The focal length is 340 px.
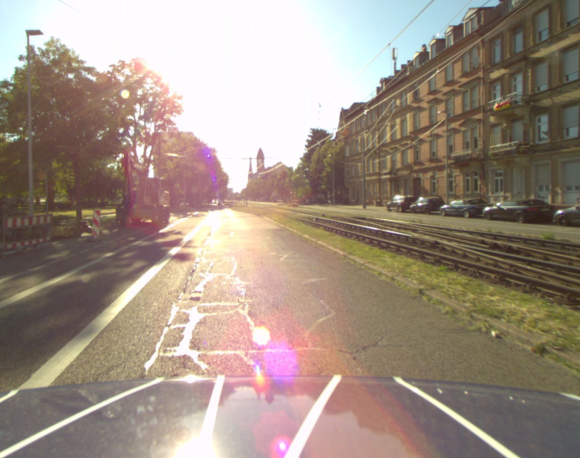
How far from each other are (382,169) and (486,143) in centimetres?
1950

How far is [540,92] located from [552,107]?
4.95ft

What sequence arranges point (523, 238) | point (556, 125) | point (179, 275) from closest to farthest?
point (179, 275)
point (523, 238)
point (556, 125)

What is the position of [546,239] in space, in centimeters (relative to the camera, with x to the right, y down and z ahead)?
(807, 27, 1330)

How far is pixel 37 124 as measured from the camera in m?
14.0

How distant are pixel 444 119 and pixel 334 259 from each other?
34061 mm

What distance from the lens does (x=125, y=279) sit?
23.6ft

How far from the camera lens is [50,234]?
10651mm

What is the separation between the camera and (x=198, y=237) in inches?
587

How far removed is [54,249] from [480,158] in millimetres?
33785

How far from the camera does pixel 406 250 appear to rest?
1009 centimetres

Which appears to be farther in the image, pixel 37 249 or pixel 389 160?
pixel 389 160

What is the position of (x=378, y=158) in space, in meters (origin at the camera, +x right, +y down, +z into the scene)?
(11.99, -10.45, 53.17)

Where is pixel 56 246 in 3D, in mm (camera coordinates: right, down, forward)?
(-8669, 709, 11293)

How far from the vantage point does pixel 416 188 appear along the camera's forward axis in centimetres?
4446

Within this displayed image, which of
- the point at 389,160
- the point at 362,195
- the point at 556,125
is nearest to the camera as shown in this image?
the point at 556,125

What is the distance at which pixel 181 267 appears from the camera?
8.47 m

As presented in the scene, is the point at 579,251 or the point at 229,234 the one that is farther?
the point at 229,234

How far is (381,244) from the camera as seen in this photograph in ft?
38.6

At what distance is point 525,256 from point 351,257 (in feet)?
14.2

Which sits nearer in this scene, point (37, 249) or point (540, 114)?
point (37, 249)

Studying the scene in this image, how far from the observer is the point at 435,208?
110 feet

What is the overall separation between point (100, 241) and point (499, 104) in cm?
3052
